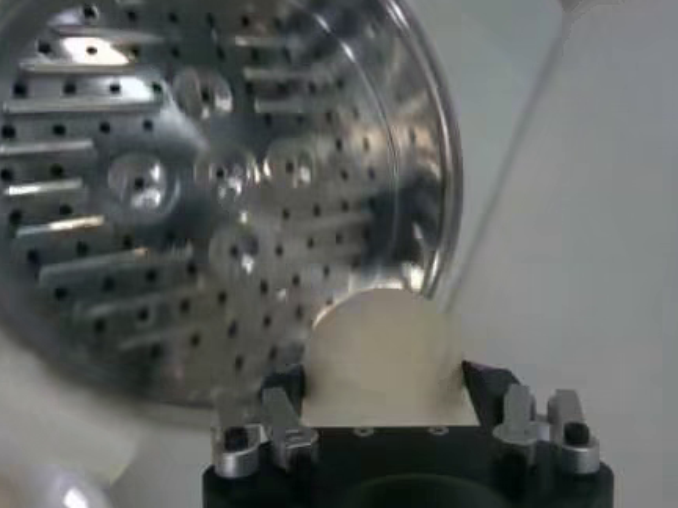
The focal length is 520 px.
Let me know whether the spot at pixel (212, 8) is farther from the camera than 20 cm. Write 1 for yes and 0 for no. 1
Let me know whether the spot at pixel (379, 159) is farther from the camera than 50 cm. Write 1 for yes and 0 for no. 0
Let me know whether the spot at pixel (80, 427) is farther from the camera than 40 cm. Write 1 for yes and 0 for no. 0
Let me know whether the spot at pixel (206, 137) is farther from the camera than 21 cm. Write 1 for yes and 0 for no. 1
Let me know whether the spot at pixel (559, 232) is farther from the camera than 96 cm. Write 1 for yes and 0 for no. 0
Let me know whether the spot at pixel (63, 119) is farther from the camera than 20 cm. Write 1 for yes and 0 for no. 1
